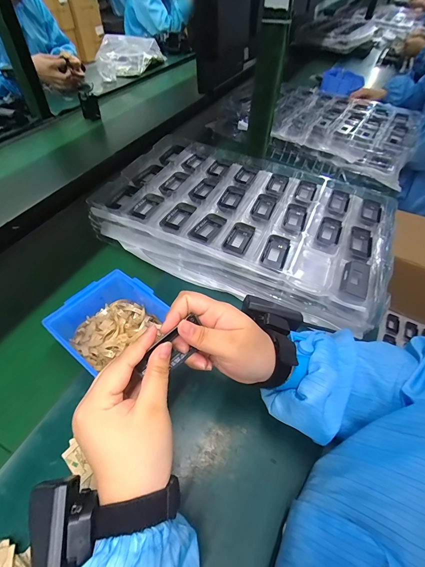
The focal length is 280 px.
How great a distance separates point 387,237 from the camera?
1.581ft

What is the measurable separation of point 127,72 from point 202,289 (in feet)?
3.764

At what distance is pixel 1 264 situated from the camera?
67.9 centimetres

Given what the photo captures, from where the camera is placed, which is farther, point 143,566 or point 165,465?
point 165,465

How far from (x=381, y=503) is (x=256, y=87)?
654 millimetres

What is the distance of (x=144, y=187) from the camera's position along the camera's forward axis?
0.533 m

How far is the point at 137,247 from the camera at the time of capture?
492mm

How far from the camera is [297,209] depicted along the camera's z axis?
518 millimetres

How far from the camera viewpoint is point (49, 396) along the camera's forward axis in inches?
14.94

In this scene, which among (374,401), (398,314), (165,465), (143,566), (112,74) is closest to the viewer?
(143,566)

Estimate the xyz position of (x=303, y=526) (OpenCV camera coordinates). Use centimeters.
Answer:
(7.8, 21.0, 24.4)

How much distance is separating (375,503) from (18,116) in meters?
1.106

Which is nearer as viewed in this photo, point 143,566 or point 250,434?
point 143,566

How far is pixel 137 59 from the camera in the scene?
3.893ft

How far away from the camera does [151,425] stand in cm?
22.1

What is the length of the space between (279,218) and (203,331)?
320mm

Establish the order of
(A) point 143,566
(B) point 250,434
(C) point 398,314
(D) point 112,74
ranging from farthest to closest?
(D) point 112,74
(C) point 398,314
(B) point 250,434
(A) point 143,566

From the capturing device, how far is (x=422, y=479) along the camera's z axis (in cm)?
21.8

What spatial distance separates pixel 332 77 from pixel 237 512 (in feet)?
4.231

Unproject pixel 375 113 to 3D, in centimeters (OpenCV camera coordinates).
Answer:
(44.2, -46.1, 76.4)

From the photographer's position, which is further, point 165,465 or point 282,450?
point 282,450

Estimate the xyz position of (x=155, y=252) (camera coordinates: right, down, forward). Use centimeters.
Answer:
(-10.0, -5.4, 49.1)

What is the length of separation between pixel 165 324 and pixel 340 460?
0.219 metres
